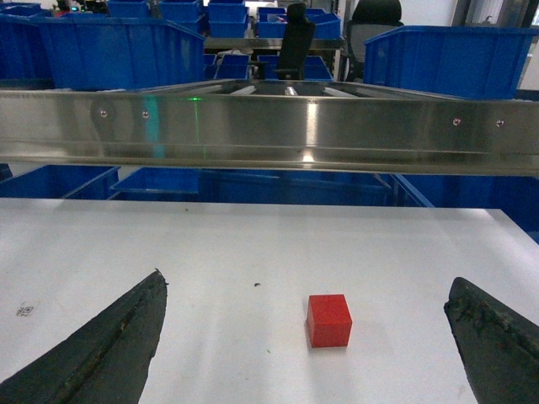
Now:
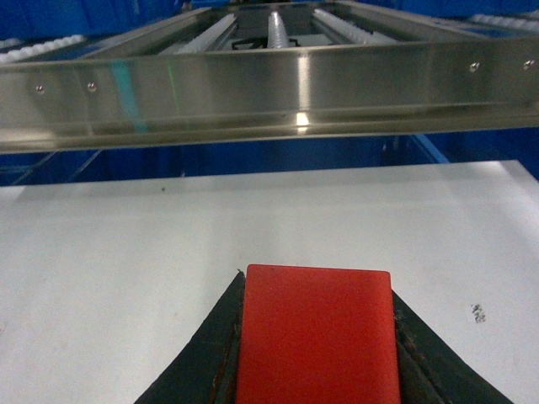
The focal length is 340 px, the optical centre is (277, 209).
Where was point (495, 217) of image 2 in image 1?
[481, 251]
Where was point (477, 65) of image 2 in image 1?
[458, 120]
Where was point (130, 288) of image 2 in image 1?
hidden
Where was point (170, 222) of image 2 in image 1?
[191, 235]
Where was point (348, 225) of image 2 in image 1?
[349, 248]
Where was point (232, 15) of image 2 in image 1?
[252, 86]
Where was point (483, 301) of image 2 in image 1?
hidden
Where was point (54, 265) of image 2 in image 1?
[84, 261]
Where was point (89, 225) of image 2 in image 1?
[118, 232]
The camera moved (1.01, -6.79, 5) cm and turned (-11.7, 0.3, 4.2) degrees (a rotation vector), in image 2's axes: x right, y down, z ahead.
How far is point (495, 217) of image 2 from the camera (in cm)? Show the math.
Match in image 1: (481, 251)
Lens distortion: small
With the camera's turn undone = (481, 251) rotated by (11.7, -0.3, -4.2) degrees = (479, 166)
Parallax in y = 166 - 217 = -51 px
Pixels from centre = 166 - 209 = -43 px
Depth = (focal length × move down - pixels from centre × move ahead) / parallax = (340 × (-6.79) - (-43) × 5) / (-51) = (-2308.6 - (-215)) / (-51) = -2093.6 / (-51) = 41.1 cm
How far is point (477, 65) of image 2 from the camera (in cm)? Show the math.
Match in image 1: (458, 120)
Lens distortion: small
With the camera's turn undone = (458, 120) rotated by (11.7, -0.3, -4.2) degrees = (461, 26)
Parallax in y = 26 - 65 = -39 px
Pixels from centre = 26 - 209 = -183 px
Depth = (focal length × move down - pixels from centre × move ahead) / parallax = (340 × (-6.79) - (-183) × 5) / (-39) = (-2308.6 - (-915)) / (-39) = -1393.6 / (-39) = 35.7 cm
